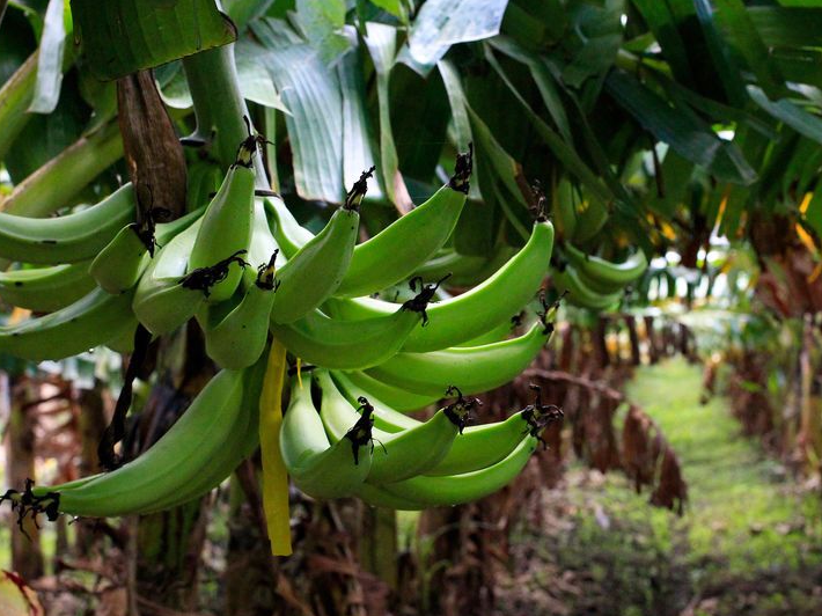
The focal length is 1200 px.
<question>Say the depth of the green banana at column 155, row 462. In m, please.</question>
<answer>Close to 1.150 metres.</answer>
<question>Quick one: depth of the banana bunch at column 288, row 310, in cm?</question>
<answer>111.9 centimetres from the camera.</answer>
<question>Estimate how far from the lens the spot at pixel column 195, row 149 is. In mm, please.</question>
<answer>I'd estimate 1245 millimetres.</answer>
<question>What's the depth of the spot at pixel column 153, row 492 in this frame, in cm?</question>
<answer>The depth is 114.7 centimetres.</answer>
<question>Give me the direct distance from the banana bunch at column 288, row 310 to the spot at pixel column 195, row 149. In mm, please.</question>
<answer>It comes to 237 millimetres.</answer>
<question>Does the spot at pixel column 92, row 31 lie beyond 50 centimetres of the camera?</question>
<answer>yes</answer>
